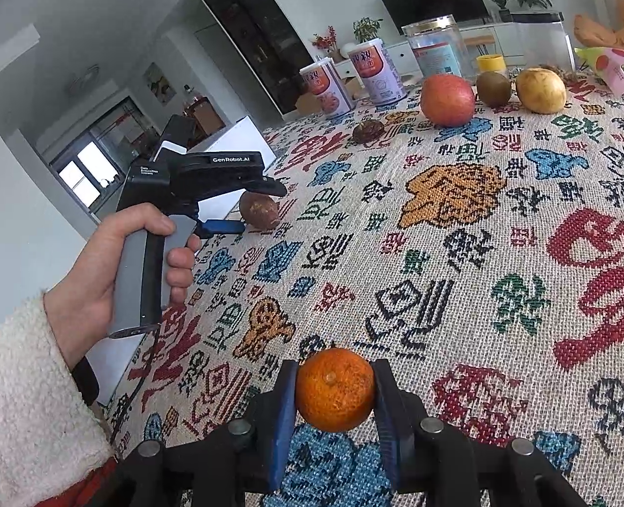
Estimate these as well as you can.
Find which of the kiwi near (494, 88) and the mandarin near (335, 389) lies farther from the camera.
kiwi
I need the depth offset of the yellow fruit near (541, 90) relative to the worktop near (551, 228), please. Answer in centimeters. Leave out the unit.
7.1
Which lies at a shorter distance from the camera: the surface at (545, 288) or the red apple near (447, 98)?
surface at (545, 288)
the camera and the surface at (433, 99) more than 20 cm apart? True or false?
true
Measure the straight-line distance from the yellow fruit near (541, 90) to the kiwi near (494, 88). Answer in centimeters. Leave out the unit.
7.1
